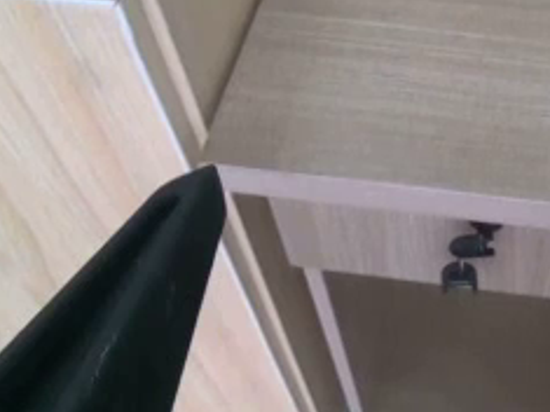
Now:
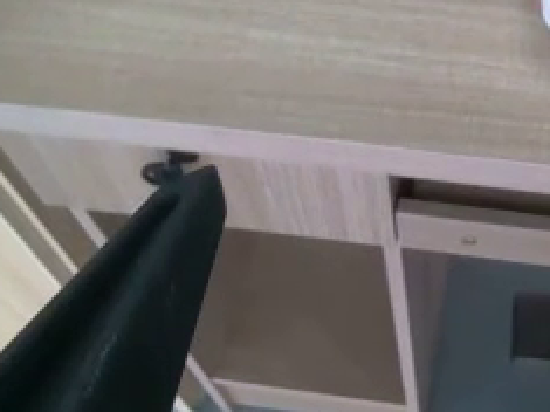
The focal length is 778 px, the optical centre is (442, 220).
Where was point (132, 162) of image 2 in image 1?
[426, 232]
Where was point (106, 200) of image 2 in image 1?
[366, 263]
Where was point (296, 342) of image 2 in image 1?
[449, 382]
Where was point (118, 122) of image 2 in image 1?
[444, 197]
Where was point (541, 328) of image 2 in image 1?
out of view
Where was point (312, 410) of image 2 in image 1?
out of view
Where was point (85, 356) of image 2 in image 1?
on the gripper
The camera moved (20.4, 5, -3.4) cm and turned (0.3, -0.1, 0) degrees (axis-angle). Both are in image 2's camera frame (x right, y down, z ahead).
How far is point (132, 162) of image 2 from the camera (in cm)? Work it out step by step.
Same point in image 1: (426, 232)
Lens distortion: small
With the camera's turn undone = (426, 232) rotated by (-0.3, 0.1, 0) degrees = (427, 236)
Shift in x = 427 - 132 = 295 px
Pixels from centre = 427 - 442 = -15 px
Depth = (focal length * move right - pixels from centre * move ahead) / shift = (778 * 20.4 - (-15) * (-3.4)) / 295 = (15871.2 - 51) / 295 = 15820.2 / 295 = 53.6 cm
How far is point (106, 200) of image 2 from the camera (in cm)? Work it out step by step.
Same point in image 1: (366, 263)
Lens distortion: small
With the camera's turn undone = (366, 263) rotated by (-0.3, 0.1, 0) degrees = (367, 267)
Shift in x = 367 - 106 = 261 px
Pixels from centre = 367 - 442 = -75 px
Depth = (focal length * move right - pixels from centre * move ahead) / shift = (778 * 20.4 - (-75) * (-3.4)) / 261 = (15871.2 - 255) / 261 = 15616.2 / 261 = 59.8 cm
